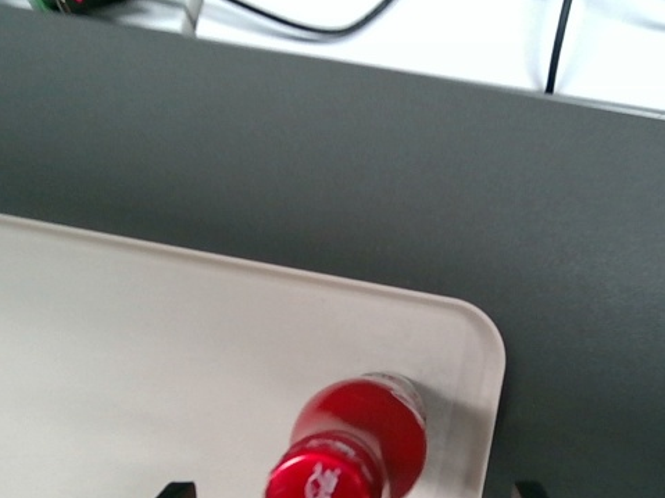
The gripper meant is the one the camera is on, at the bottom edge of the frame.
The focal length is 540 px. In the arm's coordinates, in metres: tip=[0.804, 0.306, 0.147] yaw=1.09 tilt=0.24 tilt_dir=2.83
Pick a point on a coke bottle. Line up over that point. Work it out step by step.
Coke bottle: pixel (349, 461)
Going straight down, the gripper lands at: (349, 491)
Error right in the picture ≈ 0.003 m
Error up in the picture ≈ 0.014 m
Picture right, in the arm's axes = (cos(yaw), sin(yaw)) = (cos(1.09), sin(1.09)) = (0.462, 0.887)
Picture up, in the arm's axes = (-sin(yaw), cos(yaw)) = (-0.887, 0.462)
Move = error right × picture right + error up × picture up = 0.003 × (0.462, 0.887) + 0.014 × (-0.887, 0.462) = (-0.011, 0.009) m
Goal = tip + move = (0.804, 0.306) + (-0.011, 0.009) = (0.793, 0.315) m
Distance to move = √((-0.011)² + 0.009²) = 0.014 m
Lined up to begin with (within 0.02 m)? 0.014 < 0.02, so yes
